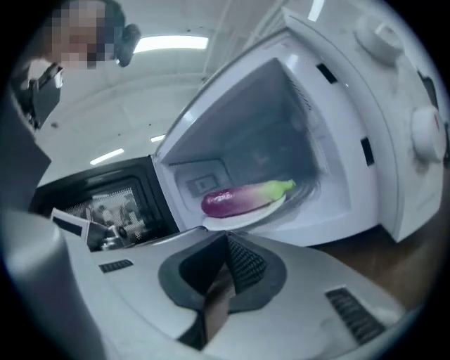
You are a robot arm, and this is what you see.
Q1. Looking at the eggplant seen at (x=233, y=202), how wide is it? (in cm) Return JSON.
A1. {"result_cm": 3.8}

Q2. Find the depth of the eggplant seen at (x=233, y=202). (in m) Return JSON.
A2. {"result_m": 0.153}

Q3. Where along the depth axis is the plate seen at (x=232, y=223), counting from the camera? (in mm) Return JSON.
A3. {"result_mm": 146}

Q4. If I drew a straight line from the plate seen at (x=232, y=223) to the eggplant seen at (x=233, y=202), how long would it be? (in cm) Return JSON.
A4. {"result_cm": 3.1}

